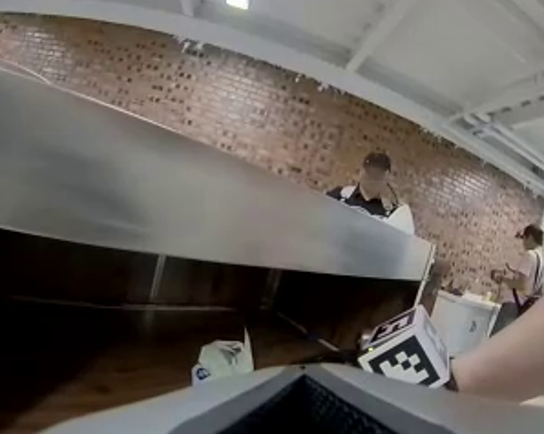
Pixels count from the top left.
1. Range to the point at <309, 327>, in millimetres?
It's 698 millimetres away.
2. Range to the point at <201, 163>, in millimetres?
It's 186 millimetres away.
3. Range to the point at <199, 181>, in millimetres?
It's 188 millimetres away.
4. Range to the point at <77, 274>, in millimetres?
It's 483 millimetres away.
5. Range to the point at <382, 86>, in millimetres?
It's 2563 millimetres away.
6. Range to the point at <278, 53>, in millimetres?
It's 2457 millimetres away.
